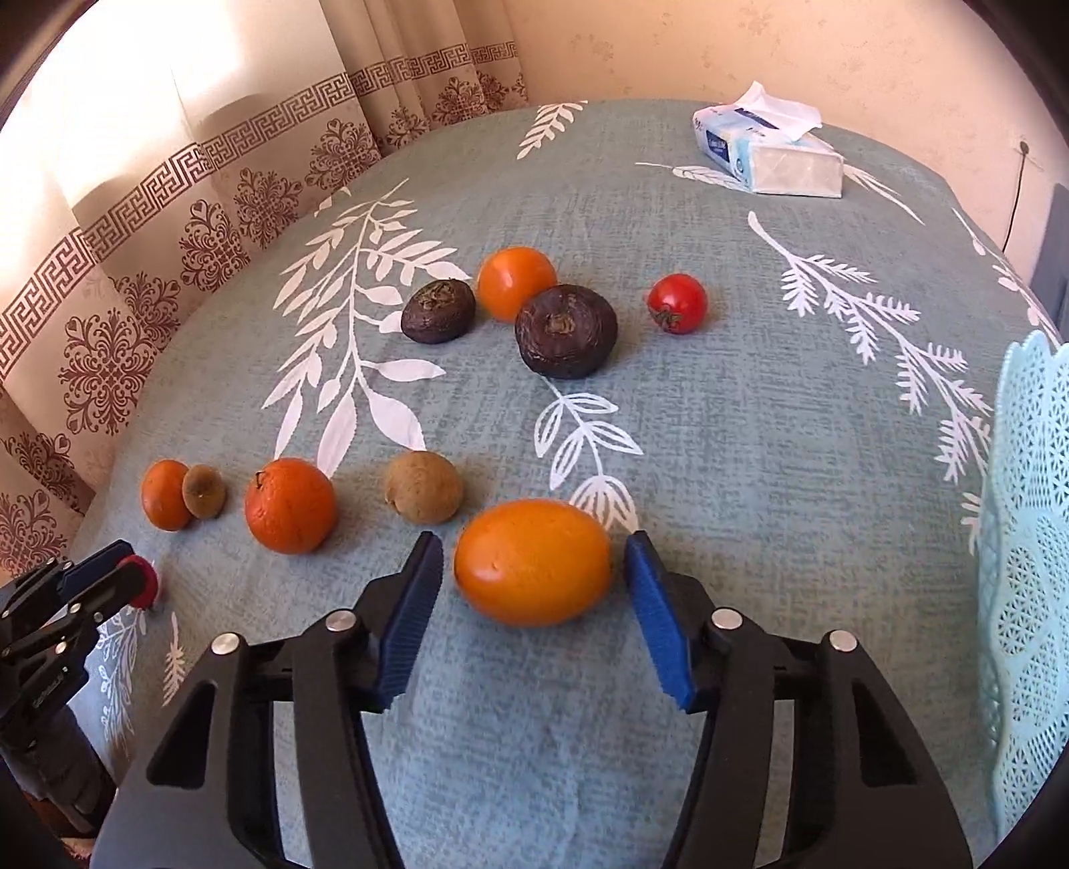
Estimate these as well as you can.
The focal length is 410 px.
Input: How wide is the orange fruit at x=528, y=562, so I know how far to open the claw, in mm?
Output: About 42 mm.
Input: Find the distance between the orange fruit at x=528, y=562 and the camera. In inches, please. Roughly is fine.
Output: The depth is 4 in.
